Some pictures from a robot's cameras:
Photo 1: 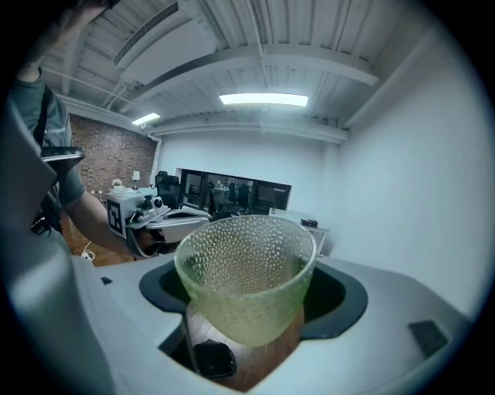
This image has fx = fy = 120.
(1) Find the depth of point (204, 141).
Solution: It's roughly 2.83m from the lens.
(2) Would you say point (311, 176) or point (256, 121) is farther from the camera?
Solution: Point (311, 176), I'd say.
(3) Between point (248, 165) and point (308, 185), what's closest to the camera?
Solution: Point (308, 185) sits closer.
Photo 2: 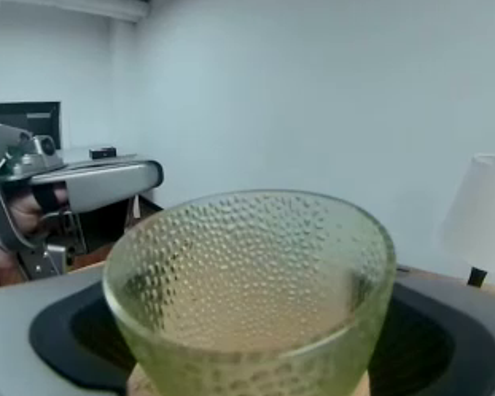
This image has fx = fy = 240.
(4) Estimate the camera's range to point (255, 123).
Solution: Its depth is about 1.36m.
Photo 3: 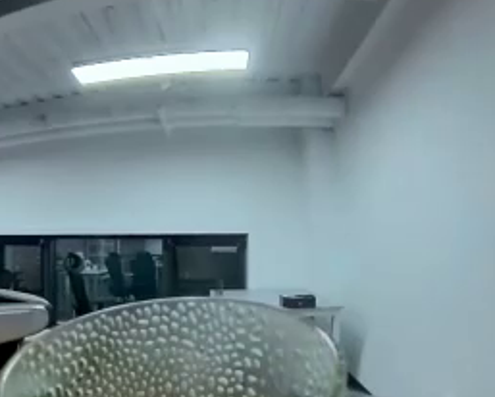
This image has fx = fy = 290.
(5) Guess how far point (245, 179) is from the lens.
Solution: Maybe 2.88m.
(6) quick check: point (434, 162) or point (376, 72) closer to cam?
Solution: Point (434, 162).
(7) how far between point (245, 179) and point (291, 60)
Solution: They're about 1.15m apart.
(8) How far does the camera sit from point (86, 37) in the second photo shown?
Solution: The camera is 2.03m from point (86, 37) in the second photo shown.
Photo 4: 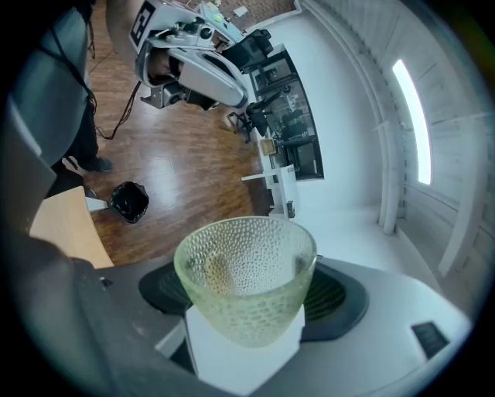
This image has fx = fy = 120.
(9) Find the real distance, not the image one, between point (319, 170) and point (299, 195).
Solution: Best guess: 0.64m.
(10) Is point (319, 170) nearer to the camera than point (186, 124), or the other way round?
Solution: Point (186, 124) is nearer the lens.
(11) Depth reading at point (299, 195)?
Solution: Maybe 2.25m.
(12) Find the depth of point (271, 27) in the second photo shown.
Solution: 1.09m, roughly.
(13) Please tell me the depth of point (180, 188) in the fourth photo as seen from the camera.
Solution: Approximately 1.10m.
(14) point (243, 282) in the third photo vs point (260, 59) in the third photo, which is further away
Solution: Point (243, 282) in the third photo is farther.
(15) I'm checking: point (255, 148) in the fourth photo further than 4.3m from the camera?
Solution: No.
